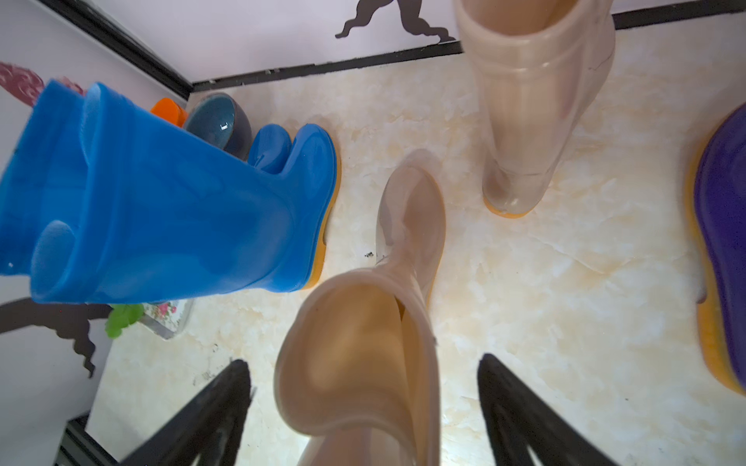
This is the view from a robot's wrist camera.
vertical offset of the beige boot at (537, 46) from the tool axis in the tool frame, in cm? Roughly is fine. 10 centimetres up
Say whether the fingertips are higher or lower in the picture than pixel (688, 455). higher
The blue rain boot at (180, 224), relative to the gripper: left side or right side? left
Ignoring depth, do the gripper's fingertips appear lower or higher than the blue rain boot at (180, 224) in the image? lower
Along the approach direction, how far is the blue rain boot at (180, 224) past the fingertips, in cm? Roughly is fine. 11 centimetres
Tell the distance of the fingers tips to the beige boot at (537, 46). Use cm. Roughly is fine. 11 centimetres
